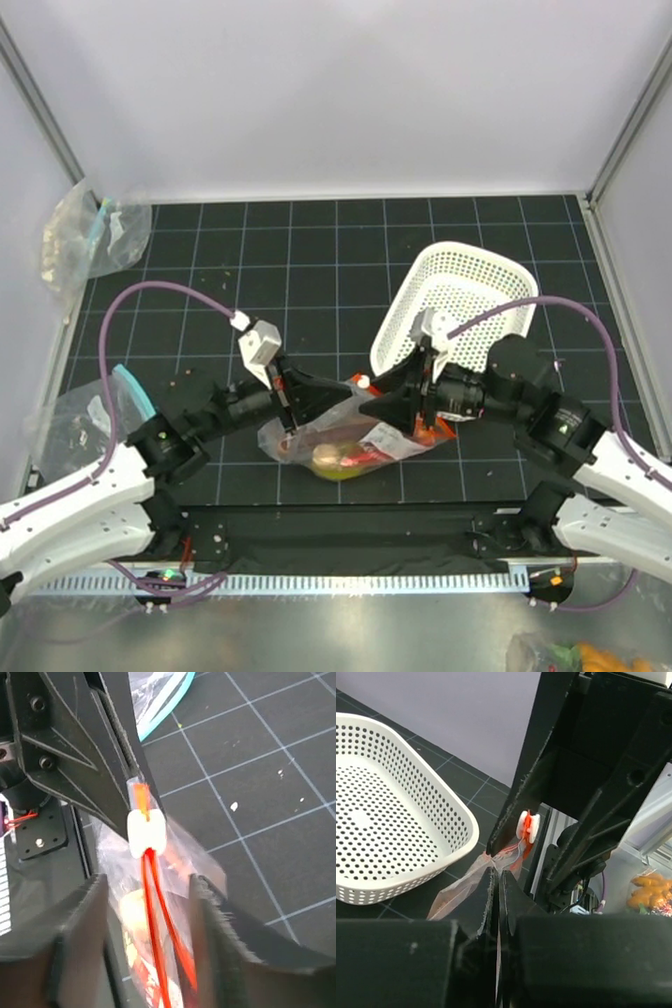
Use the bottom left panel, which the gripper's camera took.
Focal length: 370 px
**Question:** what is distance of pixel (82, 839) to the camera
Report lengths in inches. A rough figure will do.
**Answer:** 19in

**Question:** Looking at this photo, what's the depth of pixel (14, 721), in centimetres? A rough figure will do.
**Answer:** 17cm

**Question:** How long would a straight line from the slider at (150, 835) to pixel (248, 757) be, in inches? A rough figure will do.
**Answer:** 15in

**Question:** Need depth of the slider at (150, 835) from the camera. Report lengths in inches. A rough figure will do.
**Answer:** 6in

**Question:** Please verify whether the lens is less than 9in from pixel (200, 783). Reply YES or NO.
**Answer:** NO

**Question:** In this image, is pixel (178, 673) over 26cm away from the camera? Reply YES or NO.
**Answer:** YES

